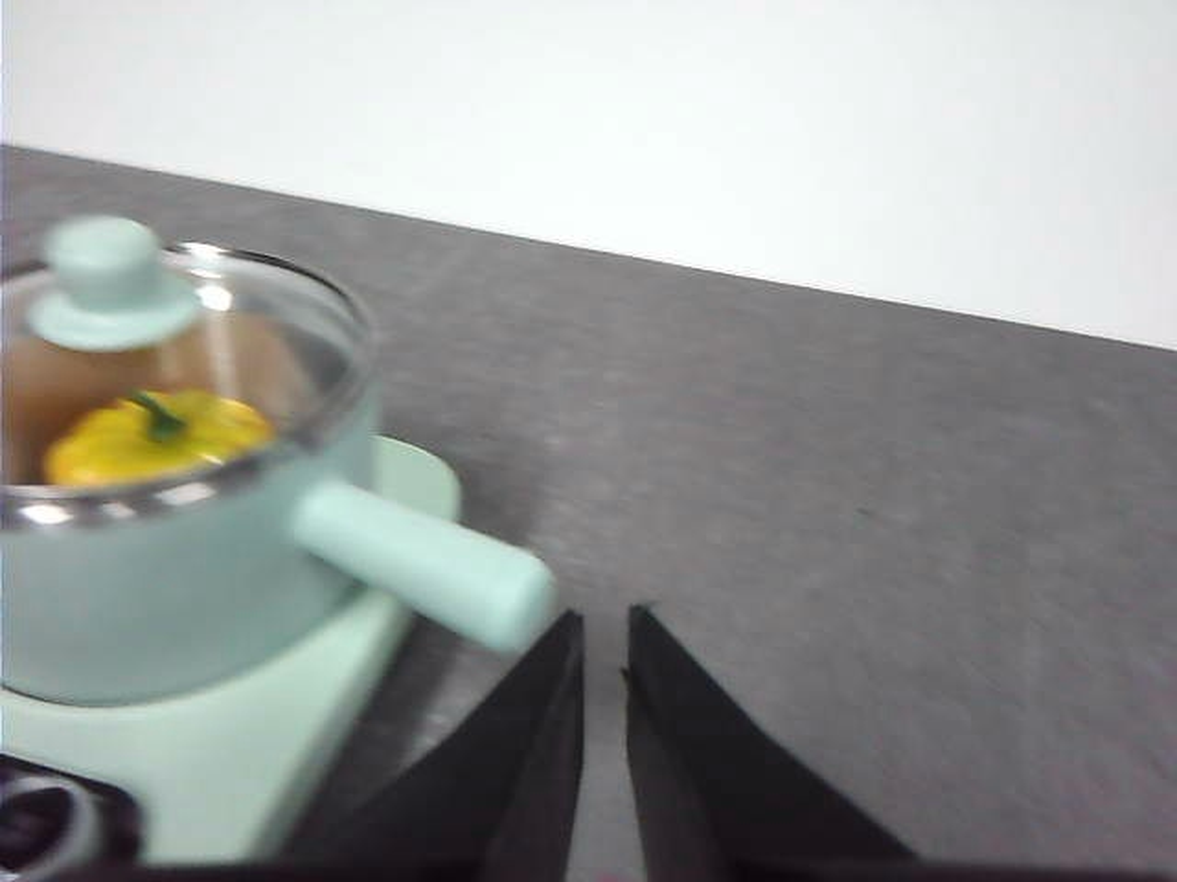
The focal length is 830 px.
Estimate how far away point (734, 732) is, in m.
0.085
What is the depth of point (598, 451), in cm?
50.2
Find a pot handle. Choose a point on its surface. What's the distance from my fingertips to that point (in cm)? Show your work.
Where the fingertips would meet: pixel (609, 637), depth ~ 12.3 cm
Pot handle: pixel (488, 588), depth ~ 24.5 cm
Ahead = object depth - fingertip depth = 24.5 - 12.3 = 12.2 cm
Right of the fingertips ~ -3.5 cm
Down from the fingertips ~ 1.5 cm
Total distance = sqrt(ahead**2 + right**2 + down**2) = sqrt(12.2**2 + (-3.5)**2 + 1.5**2) = 12.8 cm
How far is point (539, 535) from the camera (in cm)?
43.9
